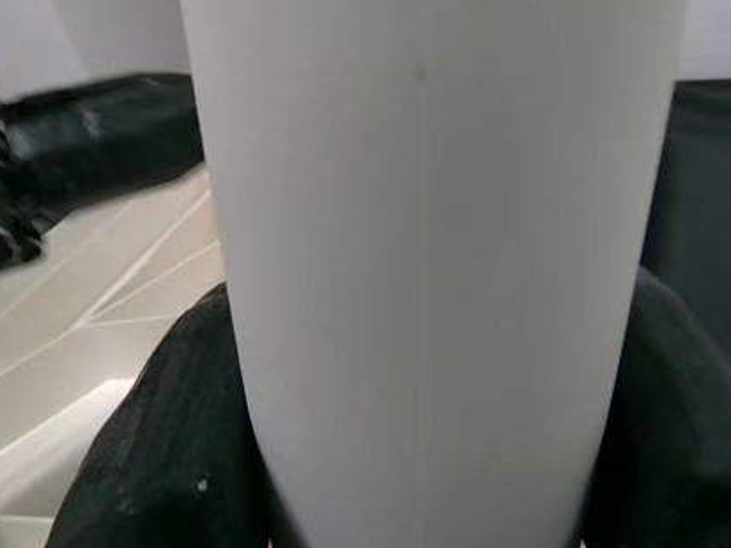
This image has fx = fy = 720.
Q: Is the camera closer to the spot at column 87, row 167 than to the spot at column 510, row 96? True or false?
A: false
Q: From this vantage point, how far off is the spot at column 312, row 532? Give it in mm.
A: 65 mm
Q: Estimate the distance between the camera and the spot at column 266, row 393. Give it in mm.
A: 61 mm
Q: Find the distance between the spot at column 158, row 379 and the spot at column 510, row 96. Give it in mm.
A: 41 mm
Q: Estimate depth: the spot at column 158, row 379. Give it in mm.
A: 67 mm
